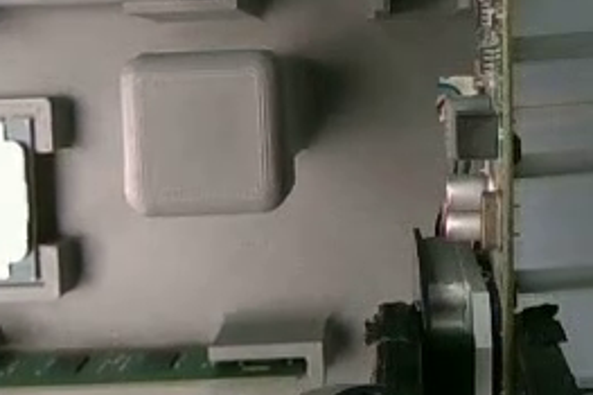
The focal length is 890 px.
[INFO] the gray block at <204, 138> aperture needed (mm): 28
